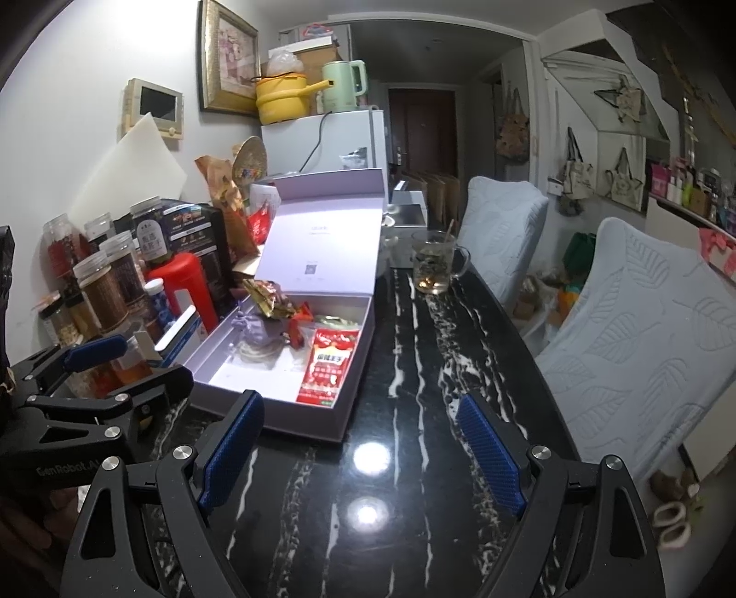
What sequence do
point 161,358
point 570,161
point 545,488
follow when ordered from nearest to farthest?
point 545,488, point 161,358, point 570,161

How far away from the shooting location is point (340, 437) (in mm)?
286

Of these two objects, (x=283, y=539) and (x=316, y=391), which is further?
(x=316, y=391)

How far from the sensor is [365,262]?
18.08 inches

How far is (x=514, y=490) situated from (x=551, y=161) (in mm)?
2159

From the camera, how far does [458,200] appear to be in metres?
1.183

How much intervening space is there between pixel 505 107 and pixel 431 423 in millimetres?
2622

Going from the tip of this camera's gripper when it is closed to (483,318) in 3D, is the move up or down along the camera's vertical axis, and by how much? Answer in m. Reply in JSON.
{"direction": "up", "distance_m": 0.029}

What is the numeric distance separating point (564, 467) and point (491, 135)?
344.9 centimetres

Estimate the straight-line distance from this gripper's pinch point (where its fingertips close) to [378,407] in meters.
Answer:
0.211

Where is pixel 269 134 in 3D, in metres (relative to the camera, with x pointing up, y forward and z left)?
(0.751, 0.966, 0.388)

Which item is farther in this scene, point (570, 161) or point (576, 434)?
point (570, 161)

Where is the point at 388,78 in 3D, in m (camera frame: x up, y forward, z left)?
(3.028, 2.705, -0.343)

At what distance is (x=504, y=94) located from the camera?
1658 mm

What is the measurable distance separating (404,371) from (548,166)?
195.8 centimetres

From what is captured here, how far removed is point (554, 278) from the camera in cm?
185.0

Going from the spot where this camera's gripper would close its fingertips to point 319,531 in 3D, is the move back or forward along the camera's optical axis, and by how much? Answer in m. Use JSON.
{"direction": "forward", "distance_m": 0.069}

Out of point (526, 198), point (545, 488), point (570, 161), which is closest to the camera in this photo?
point (545, 488)

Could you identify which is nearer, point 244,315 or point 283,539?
point 283,539

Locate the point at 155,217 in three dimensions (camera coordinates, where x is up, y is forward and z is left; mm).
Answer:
(154, 347, 333)

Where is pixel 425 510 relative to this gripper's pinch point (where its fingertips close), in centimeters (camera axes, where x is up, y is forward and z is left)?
(-14.5, 8.1, -5.7)

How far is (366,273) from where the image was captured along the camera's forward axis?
0.451m

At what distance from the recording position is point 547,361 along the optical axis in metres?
0.542

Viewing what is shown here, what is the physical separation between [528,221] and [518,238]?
0.061 meters

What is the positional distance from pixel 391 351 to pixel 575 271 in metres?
1.980

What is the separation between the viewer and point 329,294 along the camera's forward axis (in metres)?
0.451

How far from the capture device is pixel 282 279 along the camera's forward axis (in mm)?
477
